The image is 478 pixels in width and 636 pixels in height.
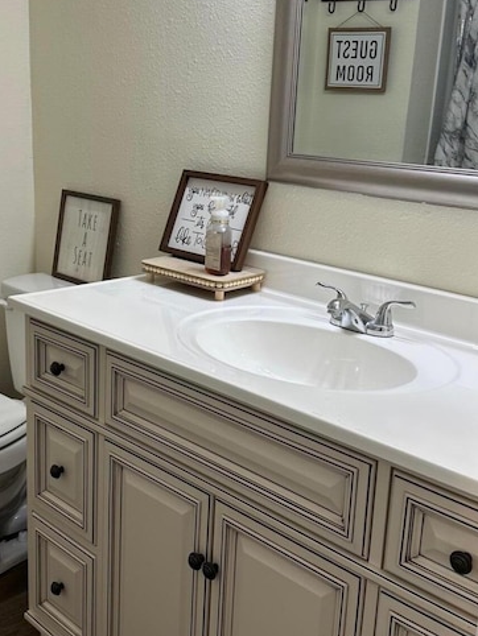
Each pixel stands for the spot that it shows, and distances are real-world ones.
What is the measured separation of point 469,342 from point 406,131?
0.44 meters

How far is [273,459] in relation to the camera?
126 centimetres

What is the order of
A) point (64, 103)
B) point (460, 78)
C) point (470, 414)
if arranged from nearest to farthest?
point (470, 414) < point (460, 78) < point (64, 103)

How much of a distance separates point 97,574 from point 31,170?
1370mm

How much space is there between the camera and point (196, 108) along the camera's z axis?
198 cm

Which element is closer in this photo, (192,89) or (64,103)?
(192,89)

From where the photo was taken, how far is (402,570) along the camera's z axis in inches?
44.0

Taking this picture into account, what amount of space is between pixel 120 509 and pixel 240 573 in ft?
1.07

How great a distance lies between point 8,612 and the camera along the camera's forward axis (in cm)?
205

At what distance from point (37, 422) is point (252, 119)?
33.7 inches

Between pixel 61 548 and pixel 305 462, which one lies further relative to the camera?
pixel 61 548

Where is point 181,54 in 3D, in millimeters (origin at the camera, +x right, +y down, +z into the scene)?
(-145, -663, 1977)

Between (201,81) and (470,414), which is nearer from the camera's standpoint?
(470,414)

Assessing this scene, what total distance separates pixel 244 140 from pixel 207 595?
103 centimetres

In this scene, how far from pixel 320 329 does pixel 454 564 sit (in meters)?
0.64

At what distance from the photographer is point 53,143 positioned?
2.42 meters

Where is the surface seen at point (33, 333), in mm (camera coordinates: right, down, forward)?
(-439, 32, 1687)

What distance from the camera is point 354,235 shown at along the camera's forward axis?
1731 millimetres

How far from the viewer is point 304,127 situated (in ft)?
5.78

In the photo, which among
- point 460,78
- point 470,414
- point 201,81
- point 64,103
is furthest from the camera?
point 64,103

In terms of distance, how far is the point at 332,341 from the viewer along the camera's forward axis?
1595 millimetres

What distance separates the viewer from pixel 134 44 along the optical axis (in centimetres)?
209

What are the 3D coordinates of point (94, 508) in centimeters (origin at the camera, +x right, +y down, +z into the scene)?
(-30, 39, 163)
